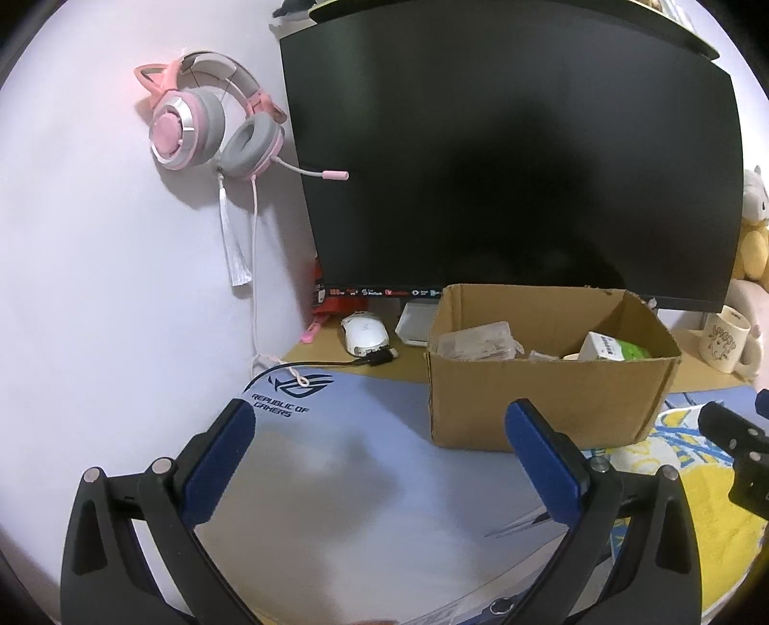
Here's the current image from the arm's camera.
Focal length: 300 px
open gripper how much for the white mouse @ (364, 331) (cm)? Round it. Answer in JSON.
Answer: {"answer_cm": 6}
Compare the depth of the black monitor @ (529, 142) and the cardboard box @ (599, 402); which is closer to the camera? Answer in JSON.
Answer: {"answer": "cardboard box"}
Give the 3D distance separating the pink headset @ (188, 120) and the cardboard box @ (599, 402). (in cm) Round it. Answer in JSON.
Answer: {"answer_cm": 45}
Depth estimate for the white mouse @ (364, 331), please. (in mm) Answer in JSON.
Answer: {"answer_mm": 434}
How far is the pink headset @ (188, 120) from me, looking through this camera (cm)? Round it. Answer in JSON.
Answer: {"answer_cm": 20}
